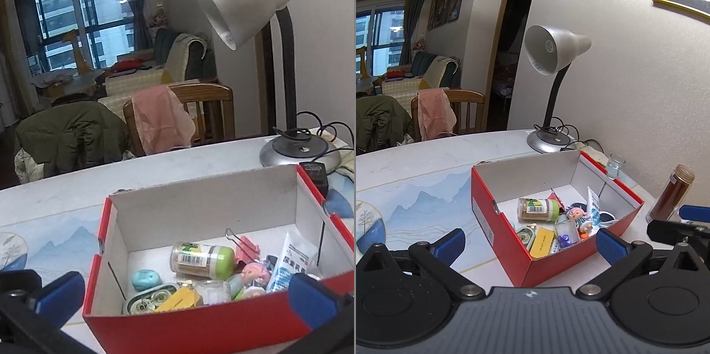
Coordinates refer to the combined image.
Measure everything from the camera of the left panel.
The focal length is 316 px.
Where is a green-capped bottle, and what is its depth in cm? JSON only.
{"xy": [201, 260], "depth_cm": 39.7}
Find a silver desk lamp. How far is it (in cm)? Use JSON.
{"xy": [298, 150], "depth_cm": 62.3}
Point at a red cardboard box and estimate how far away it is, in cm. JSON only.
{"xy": [195, 332], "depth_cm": 28.2}
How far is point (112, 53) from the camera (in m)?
4.451
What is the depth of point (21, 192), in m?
0.729
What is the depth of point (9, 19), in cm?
369.1
